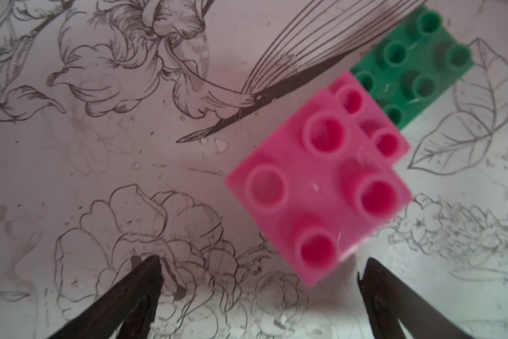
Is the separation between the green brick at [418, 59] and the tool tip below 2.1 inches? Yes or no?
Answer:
No.
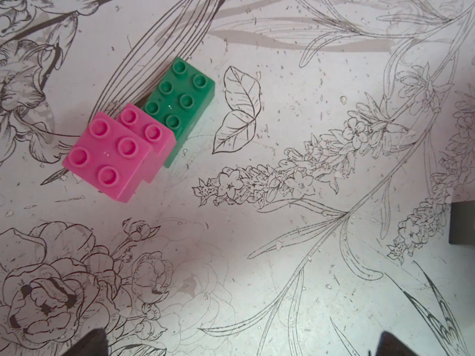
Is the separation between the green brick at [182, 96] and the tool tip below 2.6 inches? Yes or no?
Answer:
No.
